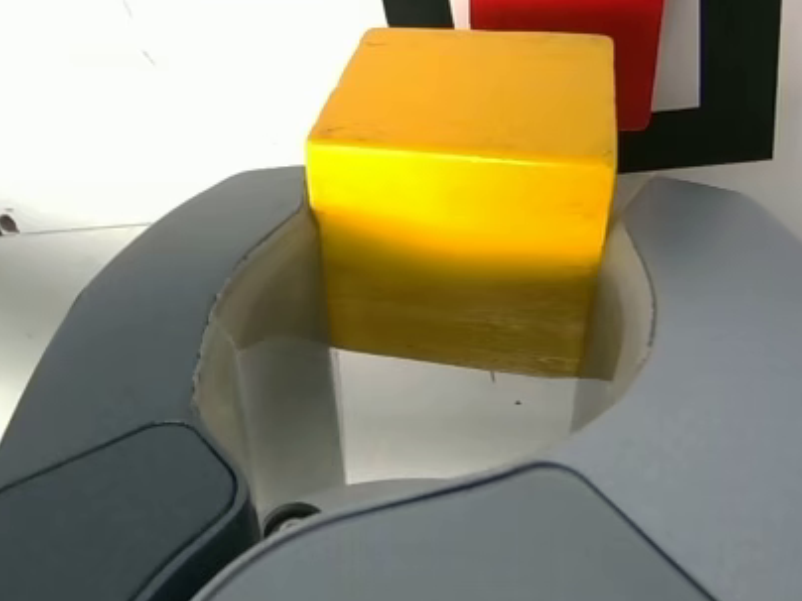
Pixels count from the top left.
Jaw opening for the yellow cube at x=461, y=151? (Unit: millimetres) roughly 38 millimeters
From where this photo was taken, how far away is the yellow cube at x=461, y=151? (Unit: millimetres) roughly 96 millimeters
